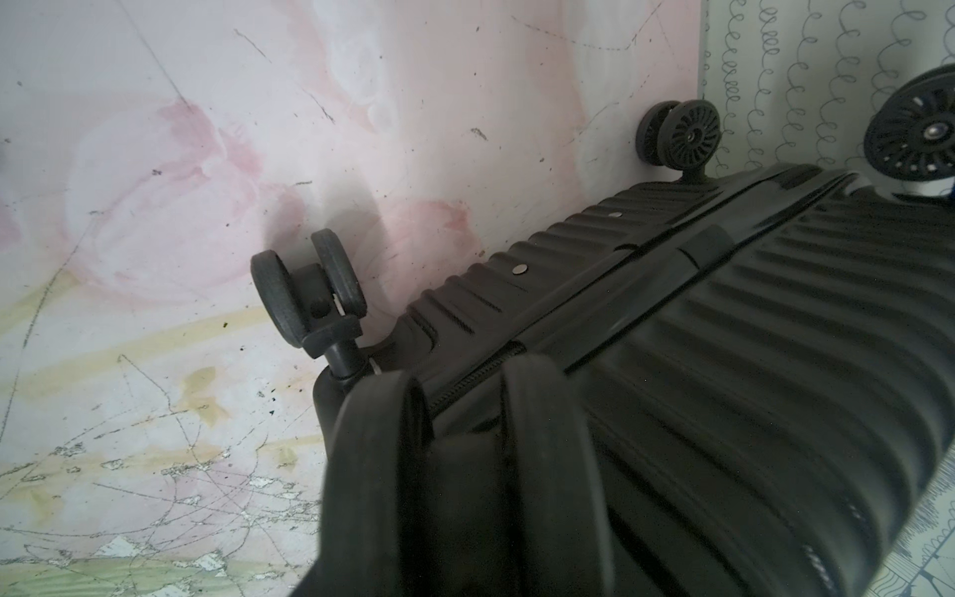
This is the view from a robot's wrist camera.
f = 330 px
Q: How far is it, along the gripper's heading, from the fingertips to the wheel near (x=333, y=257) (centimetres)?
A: Around 11.7 centimetres forward.
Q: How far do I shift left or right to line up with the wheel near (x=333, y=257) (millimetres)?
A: Estimate: 79 millimetres left.
